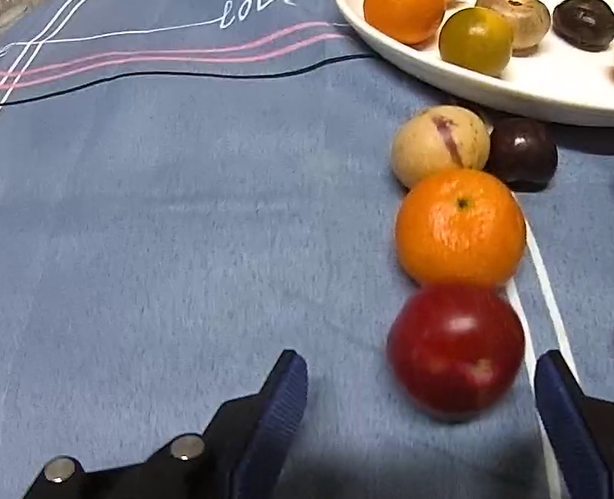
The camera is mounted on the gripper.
Where along the depth axis is the mandarin at (461,228), counting from the camera in cm?

13.7 centimeters

Where along the depth axis is the plate at (570,100), counting from the camera in cm?

16.4 centimeters

Where along the depth axis is pixel (364,402), counting from the camera in cm?

13.7 centimeters

Where along the depth axis is the red apple at (457,349), counting from the camera in cm?

11.1 centimeters

Where along the depth axis is pixel (144,6), counting from the camera in cm?

33.1 centimeters

Where along the depth axis is pixel (612,446), counting from the camera in cm?

6.8 centimeters

Pixel (545,165) or pixel (165,81), farther from camera?

pixel (165,81)

